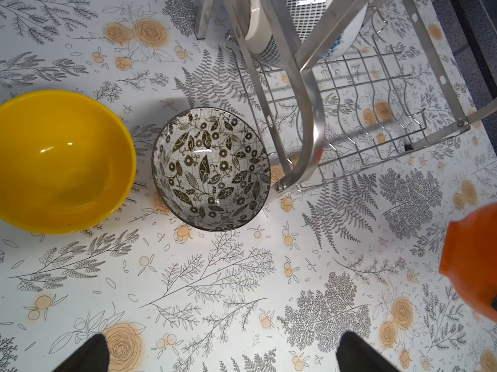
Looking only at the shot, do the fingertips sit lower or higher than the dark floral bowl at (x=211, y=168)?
In the shot, the fingertips appear lower than the dark floral bowl at (x=211, y=168).
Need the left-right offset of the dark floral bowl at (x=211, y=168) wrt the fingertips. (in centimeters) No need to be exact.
Compared with the fingertips, the dark floral bowl at (x=211, y=168) sits off to the side by 1 cm to the left.
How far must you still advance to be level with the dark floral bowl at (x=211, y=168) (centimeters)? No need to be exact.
The axial distance from the jaws to the dark floral bowl at (x=211, y=168) is 20 cm.
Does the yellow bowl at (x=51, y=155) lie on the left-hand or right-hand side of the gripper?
Relative to the gripper, the yellow bowl at (x=51, y=155) is on the left.
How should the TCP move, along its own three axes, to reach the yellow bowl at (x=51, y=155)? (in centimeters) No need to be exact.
Using the gripper's own axes, the move from the fingertips to the yellow bowl at (x=51, y=155) is 16 cm to the left, 3 cm up and 15 cm forward.
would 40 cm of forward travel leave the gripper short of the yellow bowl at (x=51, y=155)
No.
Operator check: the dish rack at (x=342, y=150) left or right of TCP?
From the hand's current position, the dish rack at (x=342, y=150) is to the right.
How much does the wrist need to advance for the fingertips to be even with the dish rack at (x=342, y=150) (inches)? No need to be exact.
Along the tool axis, the dish rack at (x=342, y=150) sits beyond the tool tip by 12 in.
